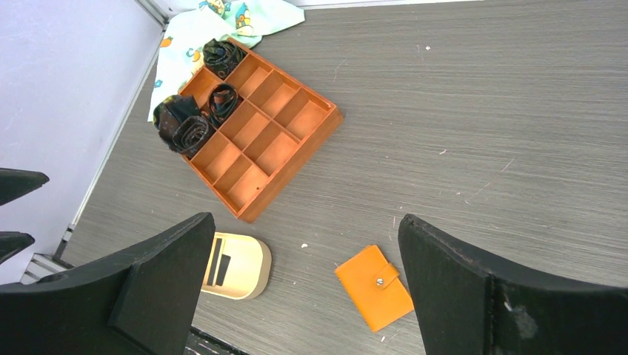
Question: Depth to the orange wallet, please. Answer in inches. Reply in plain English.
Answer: About 18.6 inches.

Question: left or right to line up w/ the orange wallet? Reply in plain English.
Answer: Right, judging by the image.

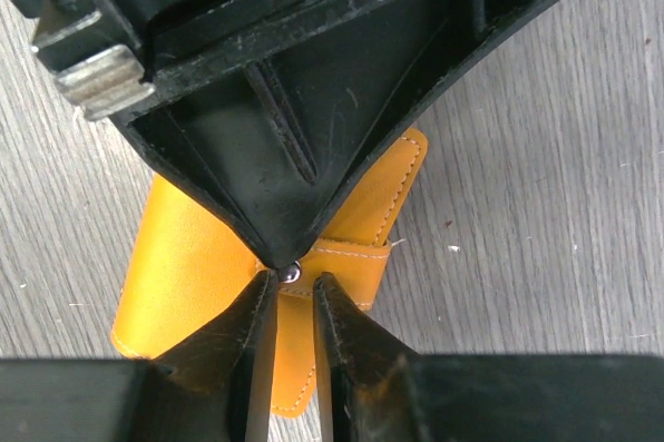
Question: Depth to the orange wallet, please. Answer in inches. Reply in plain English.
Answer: About 5.8 inches.

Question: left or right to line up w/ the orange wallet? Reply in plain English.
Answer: Left, judging by the image.

